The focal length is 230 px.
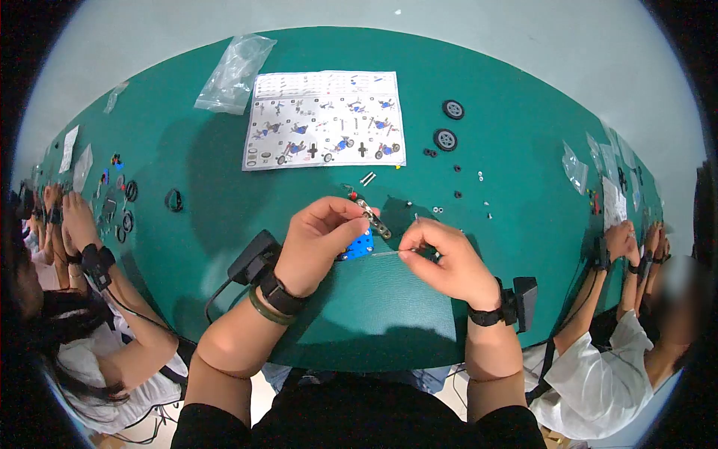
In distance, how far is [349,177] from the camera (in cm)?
30.6

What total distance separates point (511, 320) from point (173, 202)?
509 millimetres

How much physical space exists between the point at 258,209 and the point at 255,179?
42 mm

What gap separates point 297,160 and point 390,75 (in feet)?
0.675

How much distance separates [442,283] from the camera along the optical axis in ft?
0.762

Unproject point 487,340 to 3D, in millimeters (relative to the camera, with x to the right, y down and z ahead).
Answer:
(165, 158, 238)

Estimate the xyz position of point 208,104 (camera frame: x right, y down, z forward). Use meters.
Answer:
(-0.257, -0.194, 0.290)

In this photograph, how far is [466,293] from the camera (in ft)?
0.751

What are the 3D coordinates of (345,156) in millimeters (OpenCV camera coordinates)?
(-21, -85, 303)

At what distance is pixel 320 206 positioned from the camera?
9.48 inches

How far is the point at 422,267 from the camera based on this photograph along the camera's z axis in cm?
24.3

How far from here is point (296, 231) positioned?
228mm

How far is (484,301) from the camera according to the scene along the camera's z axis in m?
0.228

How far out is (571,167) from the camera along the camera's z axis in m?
0.331

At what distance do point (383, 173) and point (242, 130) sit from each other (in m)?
0.222

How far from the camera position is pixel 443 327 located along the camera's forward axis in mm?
301

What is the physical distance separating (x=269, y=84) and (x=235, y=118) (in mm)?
76

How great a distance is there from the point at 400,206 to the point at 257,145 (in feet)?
0.723
